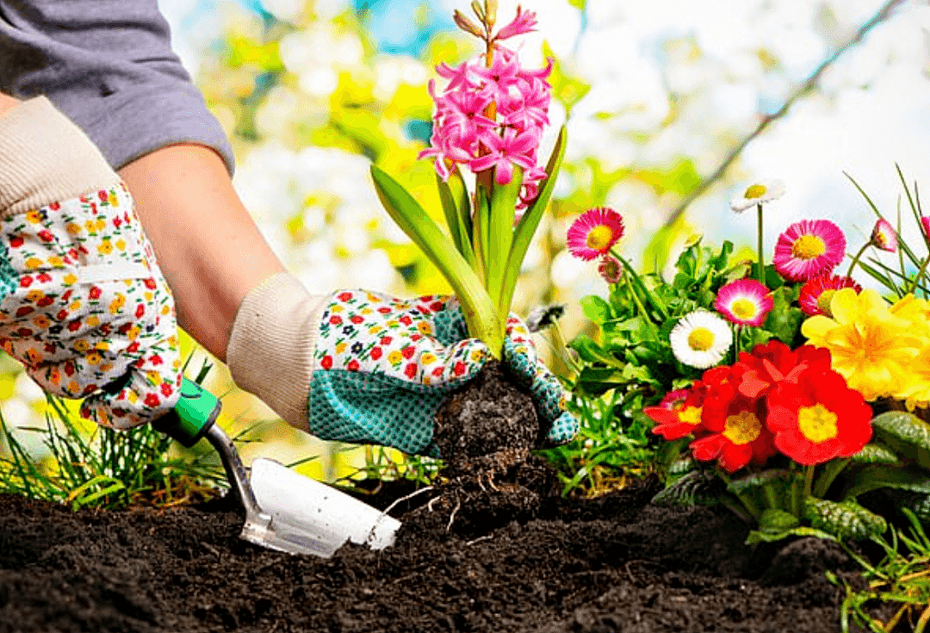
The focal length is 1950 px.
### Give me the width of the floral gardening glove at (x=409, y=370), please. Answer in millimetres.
98 millimetres

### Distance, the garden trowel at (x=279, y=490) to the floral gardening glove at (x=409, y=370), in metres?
0.114 metres

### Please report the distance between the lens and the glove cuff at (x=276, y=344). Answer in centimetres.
127.3 centimetres

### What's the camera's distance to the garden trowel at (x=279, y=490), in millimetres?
1184 millimetres

